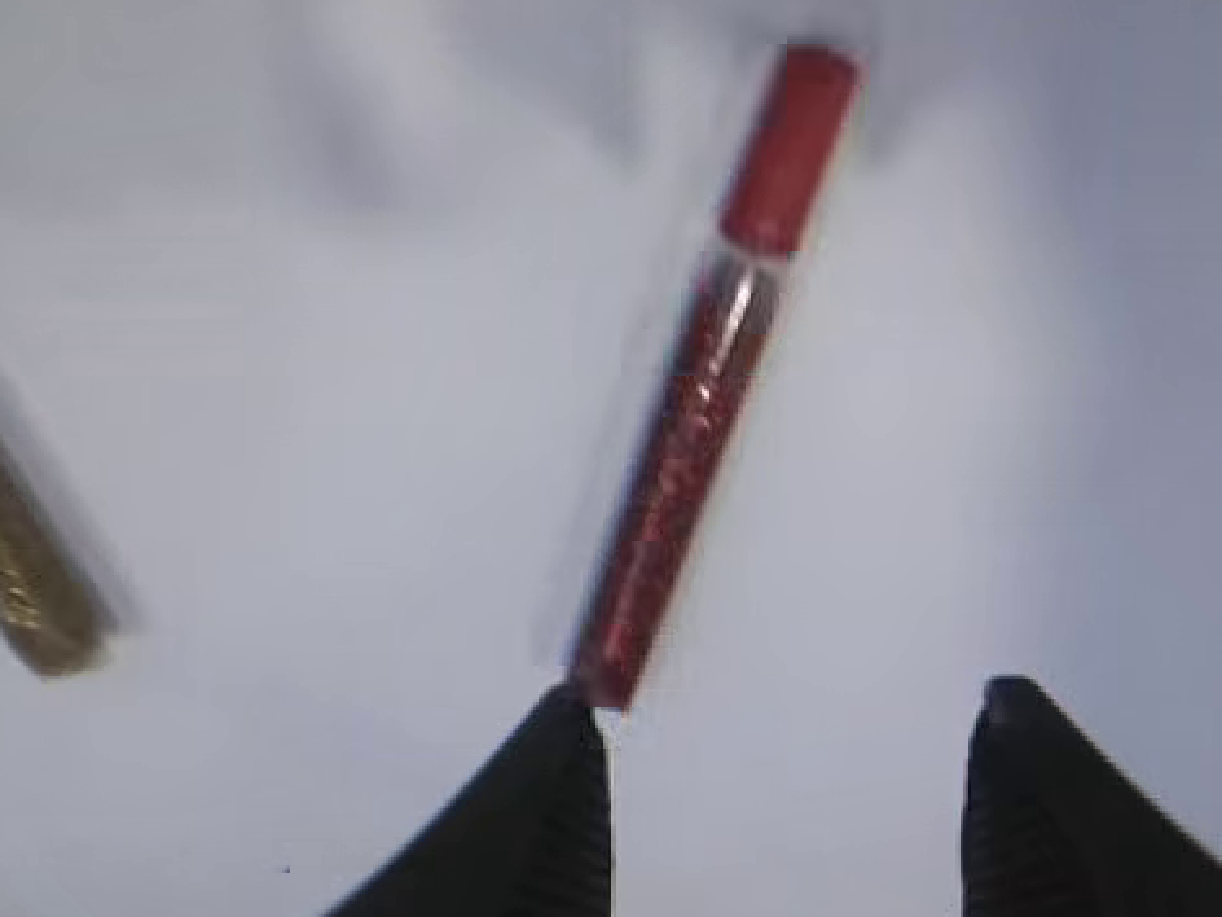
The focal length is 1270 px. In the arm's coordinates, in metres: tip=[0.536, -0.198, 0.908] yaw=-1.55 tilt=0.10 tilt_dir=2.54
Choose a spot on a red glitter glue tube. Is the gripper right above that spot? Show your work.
Red glitter glue tube: pixel (726, 319)
Going straight down, the gripper lands at: (804, 286)
Offset right in the picture ≈ -0.013 m
Offset up in the picture ≈ -0.003 m
Picture right, in the arm's axes = (cos(yaw), sin(yaw)) = (cos(-1.55), sin(-1.55)) = (0.021, -1.000)
Picture up, in the arm's axes = (-sin(yaw), cos(yaw)) = (1.000, 0.021)
Move = offset right · picture right + offset up · picture up = -0.013 · (0.021, -1.000) + (-0.003) · (1.000, 0.021) = (-0.003, 0.013) m
New position = tip + move = (0.536, -0.198) + (-0.003, 0.013) = (0.533, -0.185) m
Distance to move = √((-0.003)² + 0.013²) = 0.013 m
Lined up (within 0.02 m)? 0.013 < 0.02, so yes
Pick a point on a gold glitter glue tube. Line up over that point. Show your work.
Gold glitter glue tube: pixel (19, 571)
Going straight down, the gripper lands at: (804, 286)
Offset right in the picture ≈ -0.140 m
Offset up in the picture ≈ -0.051 m
Picture right, in the arm's axes = (cos(yaw), sin(yaw)) = (cos(-1.55), sin(-1.55)) = (0.021, -1.000)
Picture up, in the arm's axes = (-sin(yaw), cos(yaw)) = (1.000, 0.021)
Move = offset right · picture right + offset up · picture up = -0.140 · (0.021, -1.000) + (-0.051) · (1.000, 0.021) = (-0.054, 0.139) m
New position = tip + move = (0.536, -0.198) + (-0.054, 0.139) = (0.482, -0.059) m
Distance to move = √((-0.054)² + 0.139²) = 0.149 m
Lined up before moving (within 0.02 m)? 0.149 ≥ 0.02, so no
